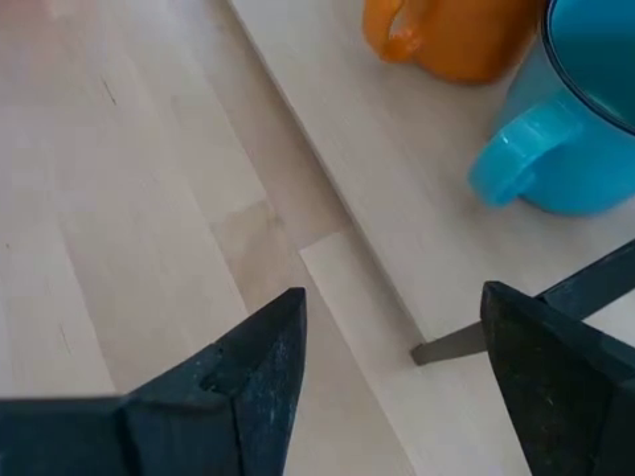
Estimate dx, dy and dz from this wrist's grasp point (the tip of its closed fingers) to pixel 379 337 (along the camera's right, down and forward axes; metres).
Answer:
(0.022, 0.047, 0.173)

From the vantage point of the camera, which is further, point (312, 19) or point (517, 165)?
point (312, 19)

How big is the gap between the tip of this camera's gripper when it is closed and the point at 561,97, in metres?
0.149

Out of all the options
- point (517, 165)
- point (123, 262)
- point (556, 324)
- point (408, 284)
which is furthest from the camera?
point (123, 262)

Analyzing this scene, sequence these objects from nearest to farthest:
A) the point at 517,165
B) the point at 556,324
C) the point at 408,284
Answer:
1. the point at 556,324
2. the point at 517,165
3. the point at 408,284

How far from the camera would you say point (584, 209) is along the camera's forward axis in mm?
248

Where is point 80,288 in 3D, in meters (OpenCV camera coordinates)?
(-0.158, 0.034, 0.298)

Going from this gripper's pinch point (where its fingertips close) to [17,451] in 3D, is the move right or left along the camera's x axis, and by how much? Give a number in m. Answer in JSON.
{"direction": "left", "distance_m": 0.044}

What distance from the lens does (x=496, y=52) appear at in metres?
0.261

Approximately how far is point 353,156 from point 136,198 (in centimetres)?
16.1

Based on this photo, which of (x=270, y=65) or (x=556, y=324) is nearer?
(x=556, y=324)

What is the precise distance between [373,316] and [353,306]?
0.015m

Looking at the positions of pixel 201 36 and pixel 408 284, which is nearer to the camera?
pixel 408 284

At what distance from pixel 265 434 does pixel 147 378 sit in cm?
23.2

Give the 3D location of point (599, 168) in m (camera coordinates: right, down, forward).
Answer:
(0.142, -0.035, 0.205)

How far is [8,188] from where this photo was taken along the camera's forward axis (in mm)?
325

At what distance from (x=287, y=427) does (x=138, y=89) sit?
338 mm

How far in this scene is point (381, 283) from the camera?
0.294 meters

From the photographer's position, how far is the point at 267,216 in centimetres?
31.4

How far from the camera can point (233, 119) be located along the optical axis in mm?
343

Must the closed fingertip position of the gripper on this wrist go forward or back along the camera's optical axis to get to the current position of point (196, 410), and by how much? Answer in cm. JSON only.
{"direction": "back", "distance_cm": 6.0}

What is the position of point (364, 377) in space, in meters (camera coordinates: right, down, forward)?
(0.030, 0.089, 0.273)

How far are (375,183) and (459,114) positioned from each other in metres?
0.081

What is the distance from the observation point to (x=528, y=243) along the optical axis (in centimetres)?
25.6

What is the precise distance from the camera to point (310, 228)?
12.19 inches

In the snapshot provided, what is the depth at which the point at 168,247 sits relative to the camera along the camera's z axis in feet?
1.007
